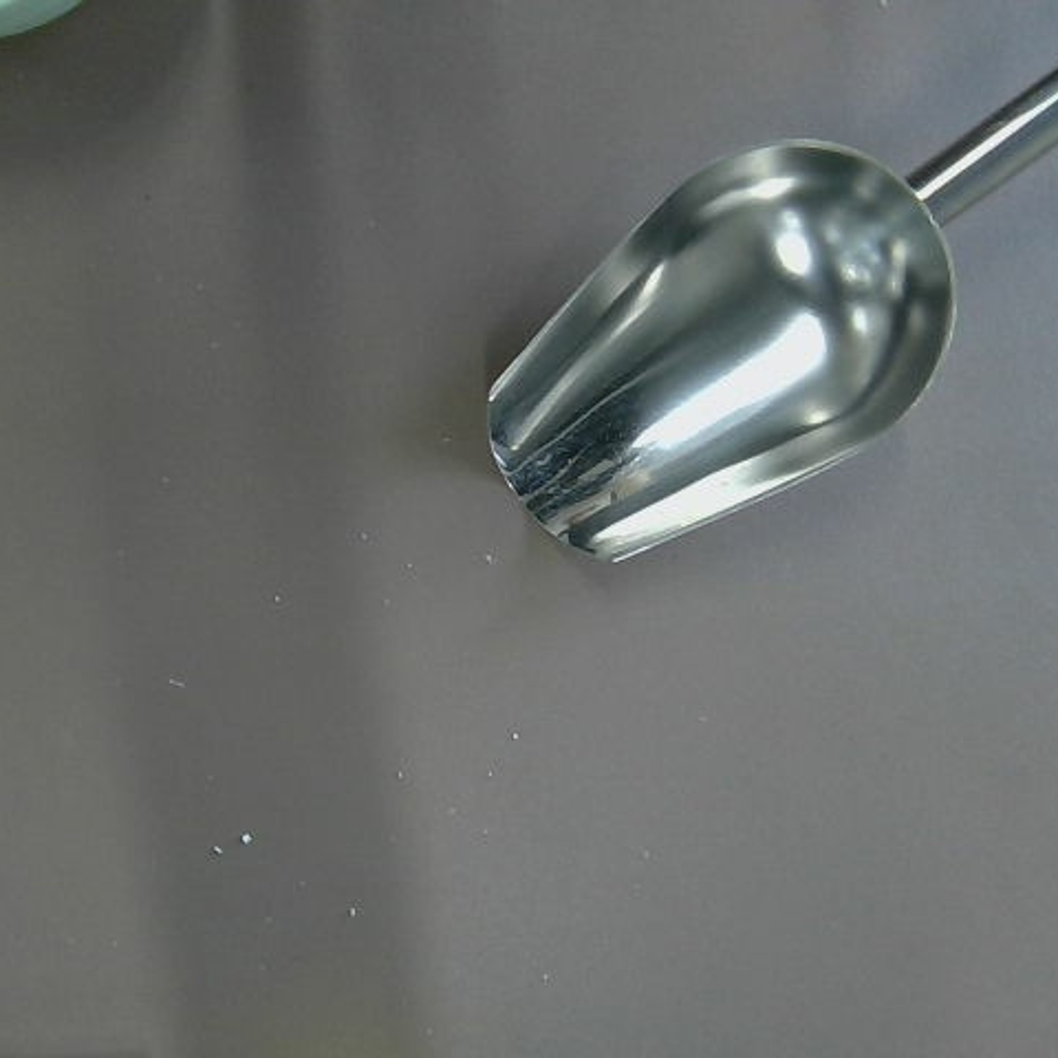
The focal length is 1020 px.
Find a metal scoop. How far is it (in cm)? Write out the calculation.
Pixel: (728, 342)
Edges: (781, 143), (911, 403)
Span in the image = sqrt((911 - 781)**2 + (403 - 143)**2) = 291 px
Physical span ~ 8.7 cm
Distance = focal length * physical span / span in the image = 1020 * 8.7 / 291 = 30.5 cm
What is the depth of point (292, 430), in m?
0.352
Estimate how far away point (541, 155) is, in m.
0.343
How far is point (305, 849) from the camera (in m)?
0.360
